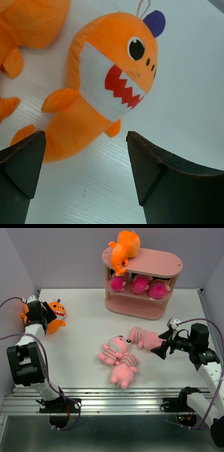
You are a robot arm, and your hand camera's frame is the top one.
Would the gripper have to move left or right to meet the orange monster @ (106, 84)?
Answer:
right
how far till the fingertips are even with the orange monster @ (106, 84)
Answer:
0.064 m
